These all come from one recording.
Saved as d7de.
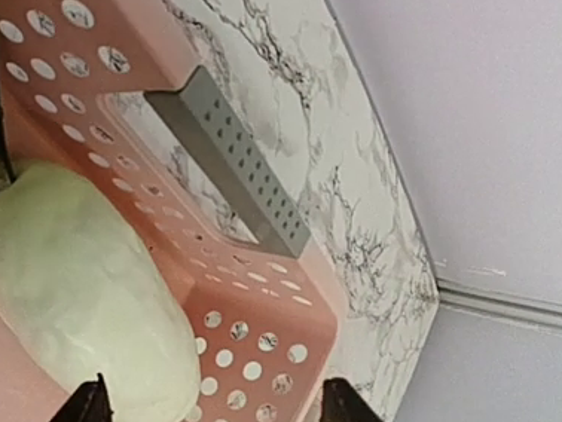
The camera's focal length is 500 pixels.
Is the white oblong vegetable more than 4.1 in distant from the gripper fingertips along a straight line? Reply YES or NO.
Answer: NO
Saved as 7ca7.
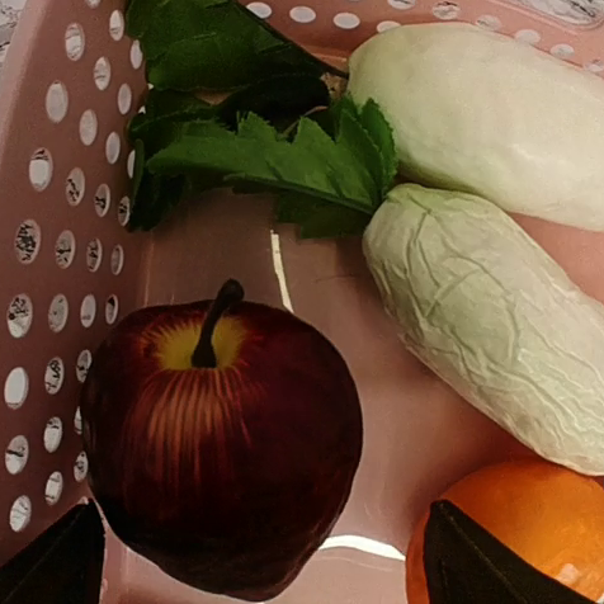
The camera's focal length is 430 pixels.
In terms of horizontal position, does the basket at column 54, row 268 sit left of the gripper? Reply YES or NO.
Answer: YES
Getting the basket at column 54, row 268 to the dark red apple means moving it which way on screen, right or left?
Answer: right
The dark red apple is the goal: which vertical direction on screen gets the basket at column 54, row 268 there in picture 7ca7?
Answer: down
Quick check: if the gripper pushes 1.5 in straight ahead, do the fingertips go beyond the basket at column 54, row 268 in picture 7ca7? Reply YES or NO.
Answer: YES
